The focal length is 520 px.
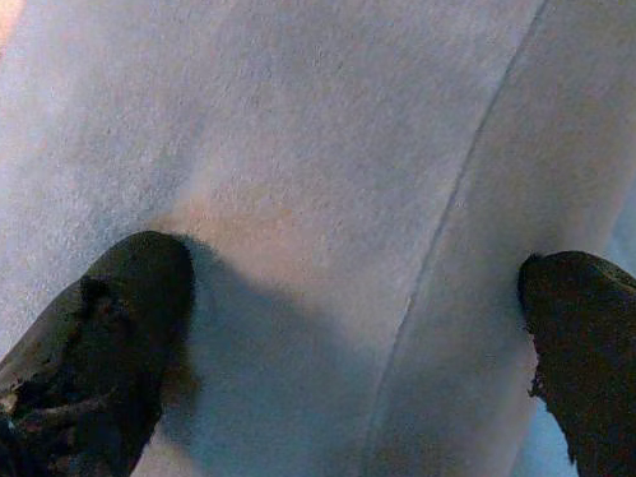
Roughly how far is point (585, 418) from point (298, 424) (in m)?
0.05

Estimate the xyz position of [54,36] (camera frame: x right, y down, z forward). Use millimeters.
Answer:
(-61, -46, 118)

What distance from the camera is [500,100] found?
0.283ft

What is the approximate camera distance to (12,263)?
0.369ft

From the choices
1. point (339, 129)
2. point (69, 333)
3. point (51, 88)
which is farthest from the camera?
point (51, 88)

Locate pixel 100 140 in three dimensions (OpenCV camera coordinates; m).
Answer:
(-0.044, -0.020, 0.106)

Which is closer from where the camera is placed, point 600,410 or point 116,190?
point 600,410

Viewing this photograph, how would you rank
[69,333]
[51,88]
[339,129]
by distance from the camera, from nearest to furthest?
[69,333] → [339,129] → [51,88]

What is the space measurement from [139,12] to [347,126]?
52 millimetres

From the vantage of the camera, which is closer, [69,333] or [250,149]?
[69,333]

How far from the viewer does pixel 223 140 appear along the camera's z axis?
9.6 centimetres

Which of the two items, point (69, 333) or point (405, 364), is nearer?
point (69, 333)

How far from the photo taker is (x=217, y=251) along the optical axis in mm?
97

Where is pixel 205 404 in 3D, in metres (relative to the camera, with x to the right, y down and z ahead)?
(-0.020, 0.030, 0.096)

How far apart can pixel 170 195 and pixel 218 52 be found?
0.093 feet

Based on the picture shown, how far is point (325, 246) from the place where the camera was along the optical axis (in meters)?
0.09

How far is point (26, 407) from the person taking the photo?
0.06 meters

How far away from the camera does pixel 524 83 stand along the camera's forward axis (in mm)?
88

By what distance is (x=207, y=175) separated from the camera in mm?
97

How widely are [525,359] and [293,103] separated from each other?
2.63 inches

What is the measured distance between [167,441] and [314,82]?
7.0 cm

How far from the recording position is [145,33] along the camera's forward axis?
4.12 inches

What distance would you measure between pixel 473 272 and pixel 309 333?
0.102ft
